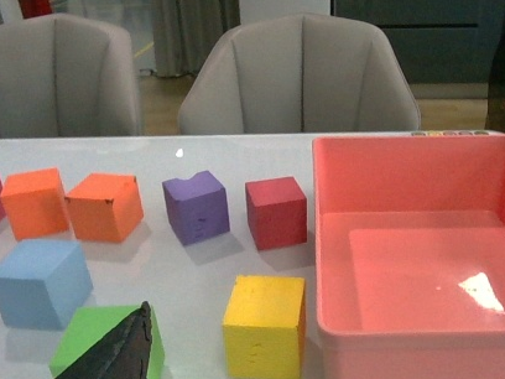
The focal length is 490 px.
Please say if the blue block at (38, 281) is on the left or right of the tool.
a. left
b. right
a.
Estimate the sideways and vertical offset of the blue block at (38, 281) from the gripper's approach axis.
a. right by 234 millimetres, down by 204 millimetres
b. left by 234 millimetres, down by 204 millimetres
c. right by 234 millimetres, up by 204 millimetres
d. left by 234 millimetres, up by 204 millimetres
b.
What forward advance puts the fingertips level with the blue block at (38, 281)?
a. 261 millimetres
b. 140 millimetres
a.
